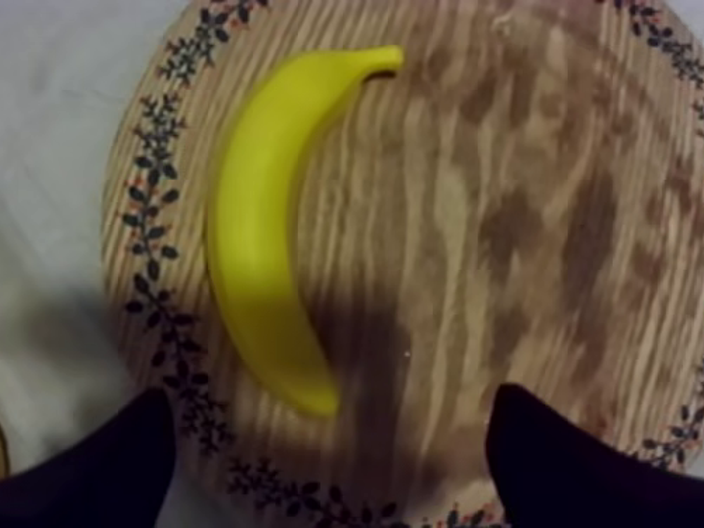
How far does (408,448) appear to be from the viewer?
9.12 inches

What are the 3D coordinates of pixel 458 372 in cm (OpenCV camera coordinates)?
(4.7, 4.7, 23.2)

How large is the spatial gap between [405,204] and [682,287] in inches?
5.59

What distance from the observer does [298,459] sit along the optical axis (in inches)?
9.08

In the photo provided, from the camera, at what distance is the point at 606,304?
0.231 metres

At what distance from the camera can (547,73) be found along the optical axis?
23.5 centimetres

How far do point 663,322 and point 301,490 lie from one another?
187 mm

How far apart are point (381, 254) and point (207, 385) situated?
94 millimetres

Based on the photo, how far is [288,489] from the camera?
0.229 metres

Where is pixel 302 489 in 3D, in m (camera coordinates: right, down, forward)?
(-0.021, 0.102, 0.230)

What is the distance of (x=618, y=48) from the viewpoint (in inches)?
9.11

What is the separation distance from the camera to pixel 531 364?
23.1 centimetres

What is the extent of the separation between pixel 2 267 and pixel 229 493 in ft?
0.519

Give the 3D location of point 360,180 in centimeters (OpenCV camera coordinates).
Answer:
(0.4, -3.6, 23.4)

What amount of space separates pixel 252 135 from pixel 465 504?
0.617 feet

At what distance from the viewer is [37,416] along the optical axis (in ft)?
0.749

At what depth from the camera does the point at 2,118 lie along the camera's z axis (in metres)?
0.235

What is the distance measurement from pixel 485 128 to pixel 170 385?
0.179 m
